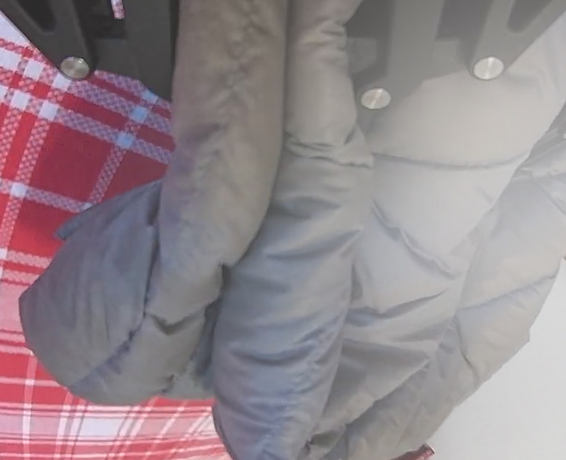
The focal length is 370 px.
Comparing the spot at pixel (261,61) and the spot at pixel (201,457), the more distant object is the spot at pixel (201,457).
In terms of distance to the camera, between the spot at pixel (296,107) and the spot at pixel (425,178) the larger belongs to the spot at pixel (425,178).
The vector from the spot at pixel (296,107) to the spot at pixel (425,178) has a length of 0.052 m.
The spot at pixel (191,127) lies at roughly 0.073 m from the camera.
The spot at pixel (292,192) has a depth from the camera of 0.088 m.
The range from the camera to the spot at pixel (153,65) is 0.073 m.
